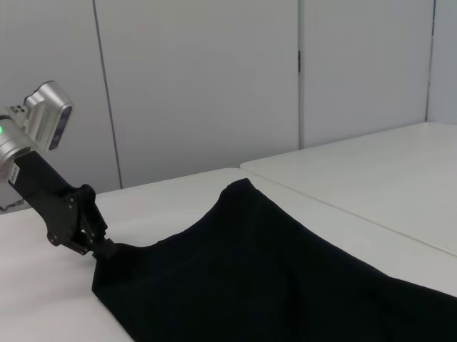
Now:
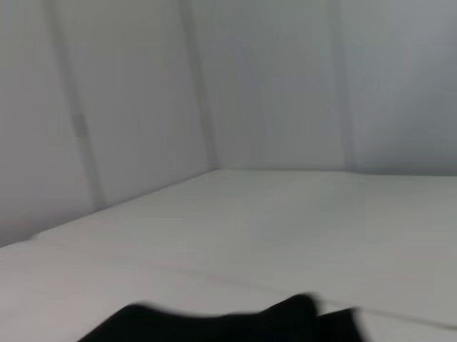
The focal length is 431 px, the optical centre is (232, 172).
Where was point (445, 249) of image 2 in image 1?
out of view
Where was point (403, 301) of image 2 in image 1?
out of view
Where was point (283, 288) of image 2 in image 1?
out of view
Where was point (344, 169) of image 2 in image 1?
out of view
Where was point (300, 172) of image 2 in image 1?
out of view
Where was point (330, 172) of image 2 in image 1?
out of view
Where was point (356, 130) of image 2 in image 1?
out of view
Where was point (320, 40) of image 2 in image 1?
out of view
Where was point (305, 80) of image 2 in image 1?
out of view
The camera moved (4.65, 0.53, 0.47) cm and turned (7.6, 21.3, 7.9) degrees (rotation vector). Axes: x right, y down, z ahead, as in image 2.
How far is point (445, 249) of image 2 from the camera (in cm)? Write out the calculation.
Match in image 1: out of view, so can't triangulate
Depth ≈ 53.6 cm
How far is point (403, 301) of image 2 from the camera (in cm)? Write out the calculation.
Match in image 1: out of view, so can't triangulate
Depth ≈ 42.8 cm
